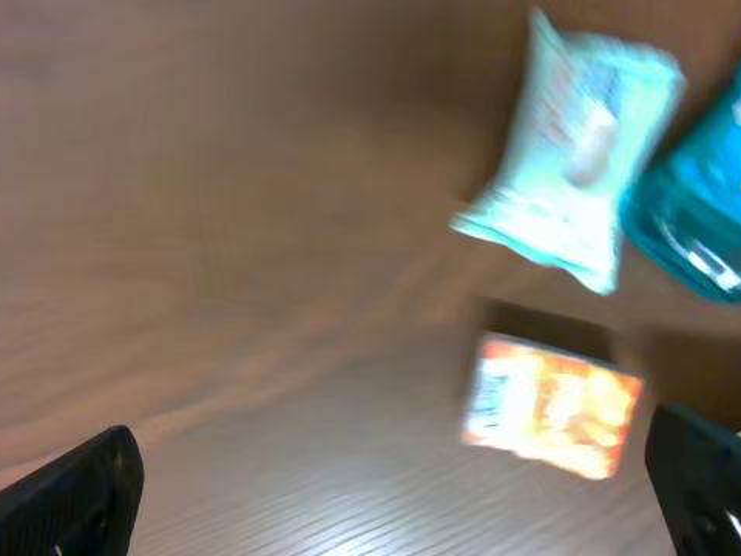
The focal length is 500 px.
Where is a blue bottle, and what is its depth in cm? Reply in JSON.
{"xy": [726, 203], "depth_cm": 24.2}
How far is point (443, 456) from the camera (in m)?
0.279
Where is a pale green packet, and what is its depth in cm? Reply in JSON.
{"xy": [602, 91], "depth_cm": 25.4}
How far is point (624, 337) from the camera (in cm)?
27.4
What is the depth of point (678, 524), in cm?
8.3
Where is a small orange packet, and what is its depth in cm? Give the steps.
Location: (550, 403)
Opposite edges: (474, 385), (626, 429)
Size in pixels = √((626 - 474)² + (429 - 385)²) = 158 px
Actual size ≈ 7.7 cm
Depth = focal length × actual size / size in pixels = 500 × 7.7 / 158 = 24.4 cm
